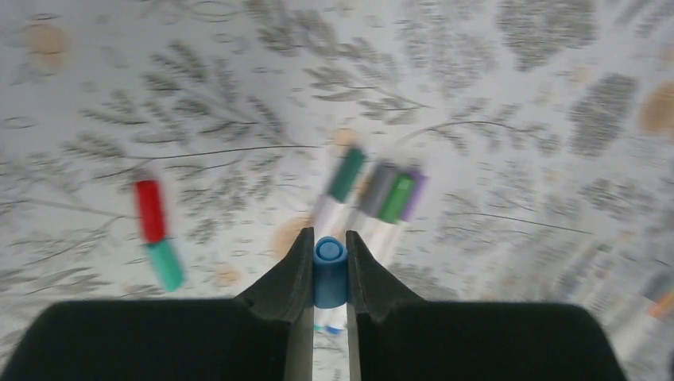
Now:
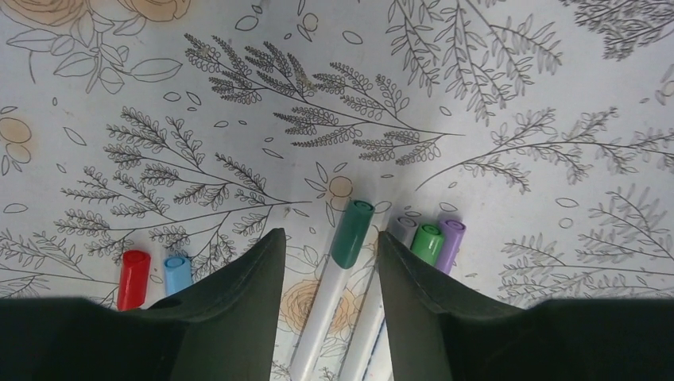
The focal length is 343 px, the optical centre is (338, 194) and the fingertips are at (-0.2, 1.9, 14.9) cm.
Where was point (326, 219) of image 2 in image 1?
[327, 163]
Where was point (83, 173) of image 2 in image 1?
[112, 95]
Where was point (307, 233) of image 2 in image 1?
[309, 175]
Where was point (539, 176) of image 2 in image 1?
[472, 145]
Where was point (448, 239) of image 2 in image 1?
[415, 184]
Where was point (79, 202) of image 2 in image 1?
[99, 125]
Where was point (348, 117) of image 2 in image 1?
[359, 82]
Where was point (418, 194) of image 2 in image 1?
[397, 149]
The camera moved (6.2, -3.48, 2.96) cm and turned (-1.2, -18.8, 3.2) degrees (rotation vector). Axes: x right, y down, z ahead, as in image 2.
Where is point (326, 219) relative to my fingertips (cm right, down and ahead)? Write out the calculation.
In image 1: (327, 163)
Lens distortion: small
With the camera's turn undone = (327, 163) rotated by (1.2, 18.8, -3.2) degrees = (441, 152)
Disparity in x = 441 - 326 = 115 px
Pixels from centre = 441 - 338 = 103 px
Depth = (focal length * move right - pixels from centre * move ahead) / disparity = (343 * 6.2 - 103 * 2.96) / 115 = (2126.6 - 304.88) / 115 = 1821.72 / 115 = 15.8 cm
Right of the camera = (x - centre x) * depth / focal length = (326 - 338) * 15.8 / 343 = -0.6 cm
Down from the camera = (y - centre y) * depth / focal length = (219 - 194) * 15.8 / 343 = 1.2 cm
From the fingertips = (right, down, depth) - fingertips = (-0.6, 1.2, 15.8) - (-0.2, 1.9, 14.9) = (-0.4, -0.7, 0.9) cm
Between the fingers? maybe
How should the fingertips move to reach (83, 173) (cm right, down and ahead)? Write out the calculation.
In image 1: (112, 95)
Lens distortion: small
With the camera's turn undone = (112, 95) rotated by (1.2, 18.8, -3.2) degrees = (244, 110)
Disparity in x = 244 - 83 = 161 px
Pixels from centre = 244 - 338 = -94 px
Depth = (focal length * move right - pixels from centre * move ahead) / disparity = (343 * 6.2 - (-94) * 2.96) / 161 = (2126.6 - (-278.24)) / 161 = 2404.84 / 161 = 14.9 cm
Right of the camera = (x - centre x) * depth / focal length = (83 - 338) * 14.9 / 343 = -11.1 cm
Down from the camera = (y - centre y) * depth / focal length = (173 - 194) * 14.9 / 343 = -0.9 cm
From the fingertips = (right, down, depth) - fingertips = (-11.1, -0.9, 14.9) - (-0.2, 1.9, 14.9) = (-10.9, -2.8, 0.0) cm
Between the fingers? no
